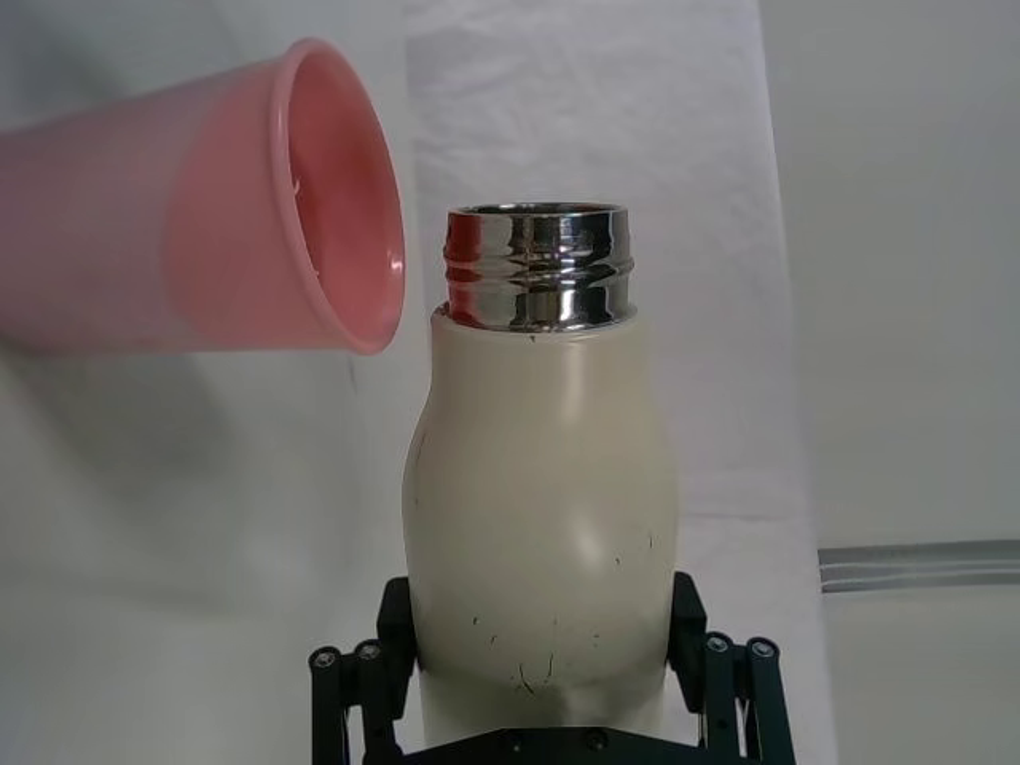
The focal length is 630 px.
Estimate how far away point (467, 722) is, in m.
0.151
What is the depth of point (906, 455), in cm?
74.0
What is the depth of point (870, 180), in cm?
75.6
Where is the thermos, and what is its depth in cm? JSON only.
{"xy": [541, 496], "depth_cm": 13.1}
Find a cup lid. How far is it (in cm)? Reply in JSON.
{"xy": [241, 209], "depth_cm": 11.1}
